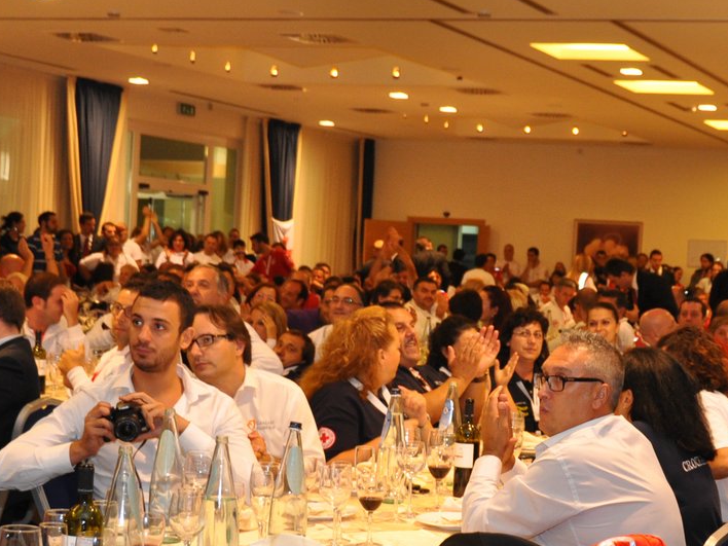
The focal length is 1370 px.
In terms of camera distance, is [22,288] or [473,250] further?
[473,250]

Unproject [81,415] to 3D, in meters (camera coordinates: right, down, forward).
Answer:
(-0.87, 0.44, 4.34)

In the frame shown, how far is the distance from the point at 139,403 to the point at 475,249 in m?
21.4

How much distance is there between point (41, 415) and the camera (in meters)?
5.43

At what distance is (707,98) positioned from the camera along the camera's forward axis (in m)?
15.8

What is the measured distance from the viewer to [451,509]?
4437 millimetres

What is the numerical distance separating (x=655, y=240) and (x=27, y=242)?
465 inches

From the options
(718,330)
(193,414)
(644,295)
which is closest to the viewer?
(193,414)

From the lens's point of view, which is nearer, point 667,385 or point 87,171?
point 667,385

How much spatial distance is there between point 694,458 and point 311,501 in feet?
4.06

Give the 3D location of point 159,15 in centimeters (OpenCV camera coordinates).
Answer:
(-175, -222, 1243)

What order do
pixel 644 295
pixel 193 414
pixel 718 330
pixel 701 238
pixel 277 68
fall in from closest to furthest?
pixel 193 414 < pixel 718 330 < pixel 644 295 < pixel 277 68 < pixel 701 238

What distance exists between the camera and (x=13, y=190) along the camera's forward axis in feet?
58.3

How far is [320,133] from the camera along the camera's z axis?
2433cm

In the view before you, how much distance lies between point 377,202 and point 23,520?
21140 millimetres

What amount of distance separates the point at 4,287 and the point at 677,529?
10.4ft

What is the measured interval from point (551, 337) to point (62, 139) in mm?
9248

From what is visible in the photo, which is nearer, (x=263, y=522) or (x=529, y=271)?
(x=263, y=522)

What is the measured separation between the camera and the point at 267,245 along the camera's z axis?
19885mm

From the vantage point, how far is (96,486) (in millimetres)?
4484

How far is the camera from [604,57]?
13.2m

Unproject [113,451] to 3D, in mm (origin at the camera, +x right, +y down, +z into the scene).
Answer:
(-786, 568, 4422)

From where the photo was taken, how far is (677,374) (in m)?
4.36
